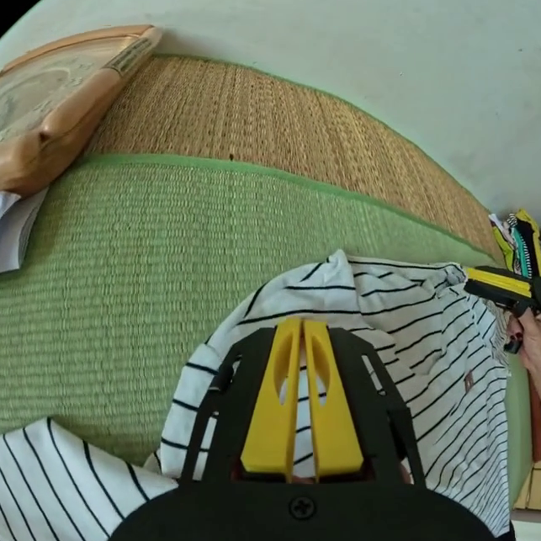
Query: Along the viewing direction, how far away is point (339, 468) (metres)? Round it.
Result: 0.05 metres or so.
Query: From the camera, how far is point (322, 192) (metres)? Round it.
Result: Somewhere near 0.30 metres.
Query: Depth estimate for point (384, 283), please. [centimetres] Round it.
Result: Approximately 27 centimetres.
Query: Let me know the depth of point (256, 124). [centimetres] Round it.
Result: It's roughly 32 centimetres from the lens.
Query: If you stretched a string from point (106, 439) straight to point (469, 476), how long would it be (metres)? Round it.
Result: The distance is about 0.52 metres.
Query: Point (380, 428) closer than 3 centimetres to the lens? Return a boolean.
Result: false
